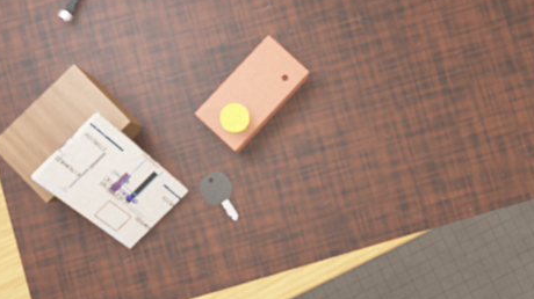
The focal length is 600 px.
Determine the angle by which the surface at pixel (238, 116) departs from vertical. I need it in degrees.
90
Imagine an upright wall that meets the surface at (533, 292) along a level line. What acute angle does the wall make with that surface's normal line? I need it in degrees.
0
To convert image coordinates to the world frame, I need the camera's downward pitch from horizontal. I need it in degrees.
86
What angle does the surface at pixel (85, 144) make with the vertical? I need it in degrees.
52
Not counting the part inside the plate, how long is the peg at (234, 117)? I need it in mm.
10
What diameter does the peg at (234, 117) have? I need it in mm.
23
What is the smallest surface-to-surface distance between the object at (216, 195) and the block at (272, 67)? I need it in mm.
21
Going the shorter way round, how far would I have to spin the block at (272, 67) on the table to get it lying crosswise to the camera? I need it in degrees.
47
